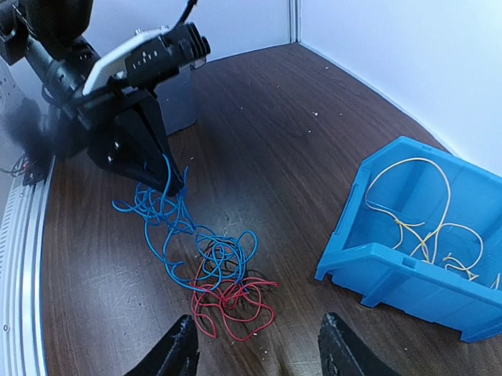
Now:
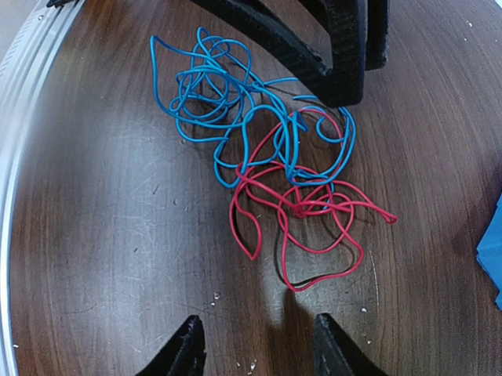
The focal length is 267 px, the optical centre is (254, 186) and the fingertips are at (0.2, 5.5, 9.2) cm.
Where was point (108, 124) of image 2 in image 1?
[93, 269]
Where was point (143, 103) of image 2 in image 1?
[109, 253]
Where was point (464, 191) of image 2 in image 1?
[313, 249]
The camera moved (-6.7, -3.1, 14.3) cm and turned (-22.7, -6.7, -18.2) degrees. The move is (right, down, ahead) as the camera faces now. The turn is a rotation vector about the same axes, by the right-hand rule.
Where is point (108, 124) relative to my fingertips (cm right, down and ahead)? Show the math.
In image 1: (93, 269)
Lens distortion: too large to triangulate
Depth by eye ≈ 18.5 cm
Right of the camera ≈ -11.6 cm
Down from the camera ≈ -4.9 cm
Offset = (right, down, depth) - fingertips = (-11.6, -4.9, 18.5) - (0.2, 5.5, 9.2) = (-11.8, -10.4, 9.3) cm
Between the fingers? no
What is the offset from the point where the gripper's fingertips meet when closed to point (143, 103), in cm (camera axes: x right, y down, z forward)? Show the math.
In image 1: (109, 253)
Lens distortion: too large to triangulate
Depth by eye ≈ 19.0 cm
Right of the camera ≈ -8.8 cm
Down from the camera ≈ -6.6 cm
Offset = (right, down, depth) - fingertips = (-8.8, -6.6, 19.0) - (0.2, 5.5, 9.2) = (-9.0, -12.1, 9.8) cm
Between the fingers? no
